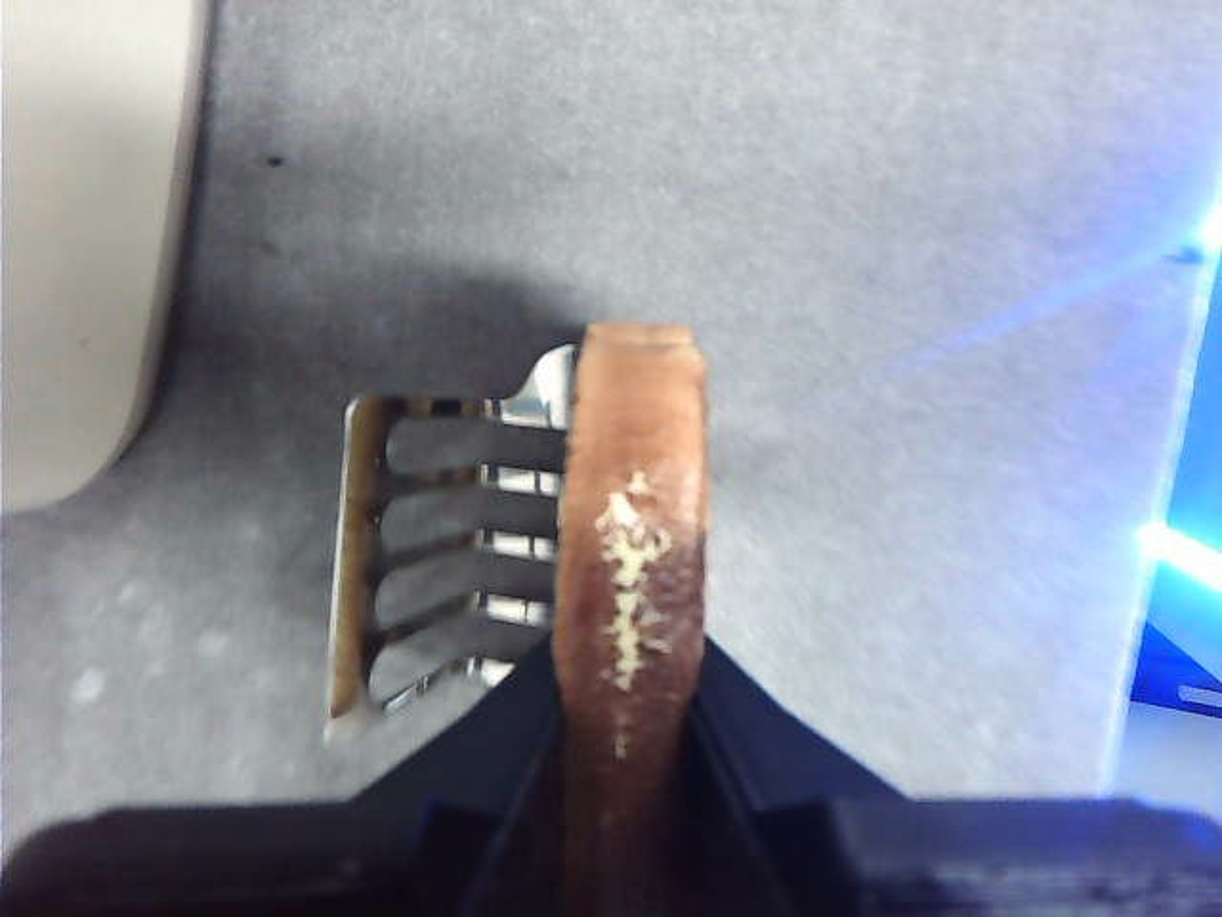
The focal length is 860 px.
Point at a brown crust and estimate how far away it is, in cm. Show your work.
Location: (631, 581)
Endpoints: (558, 617), (702, 621)
Apparent span = sqrt((702 - 558)^2 + (621 - 617)^2) = 144 px
Actual span: about 1.6 cm
Distance from the camera = focal length * actual span / apparent span = 860 * 1.6 / 144 = 9.6 cm
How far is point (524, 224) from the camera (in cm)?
24.6
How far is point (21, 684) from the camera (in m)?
0.285
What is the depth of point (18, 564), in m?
0.281
